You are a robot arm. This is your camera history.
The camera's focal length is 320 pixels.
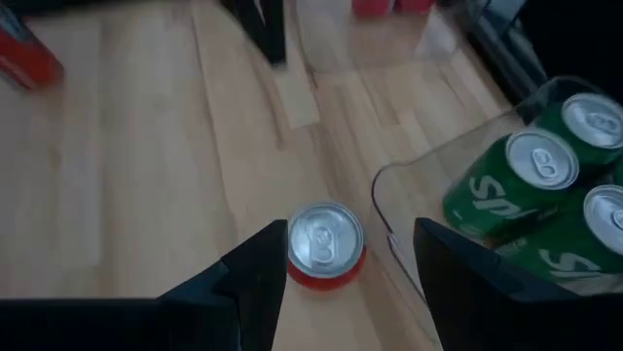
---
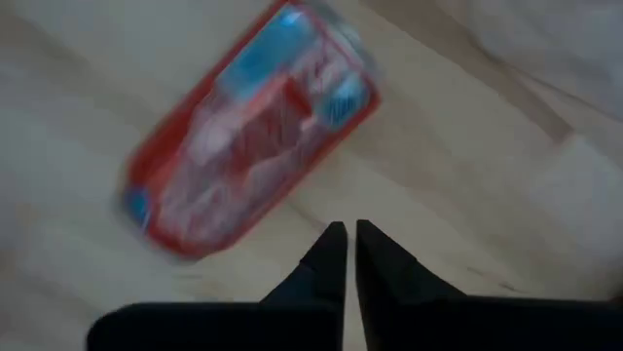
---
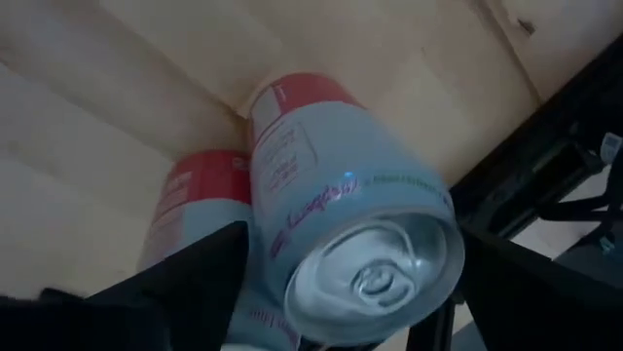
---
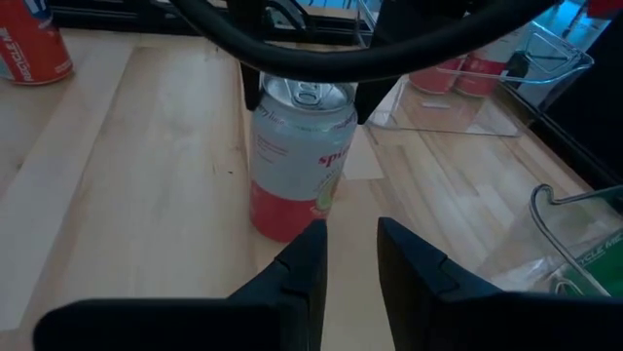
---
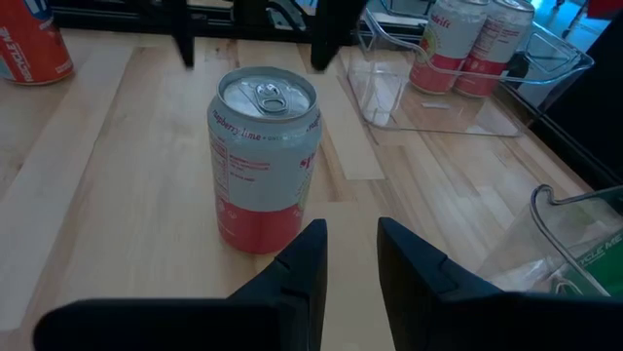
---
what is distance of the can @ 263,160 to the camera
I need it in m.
0.169 m

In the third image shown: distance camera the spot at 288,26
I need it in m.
0.163 m

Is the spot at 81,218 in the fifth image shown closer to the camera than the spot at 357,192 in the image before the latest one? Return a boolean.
true

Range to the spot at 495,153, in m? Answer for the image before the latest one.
0.384 m

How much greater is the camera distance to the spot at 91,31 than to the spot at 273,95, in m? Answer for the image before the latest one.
0.269 m

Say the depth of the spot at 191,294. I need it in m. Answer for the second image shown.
0.210 m

